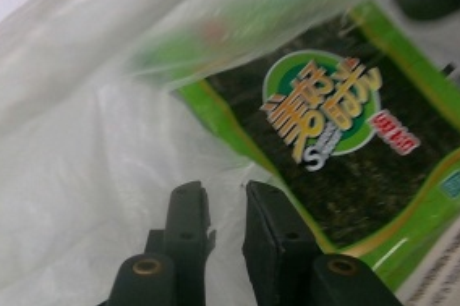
What does the green packet measure across? 10.2 centimeters
Where along the depth axis is the green packet, counting from the camera? 15.0 centimeters
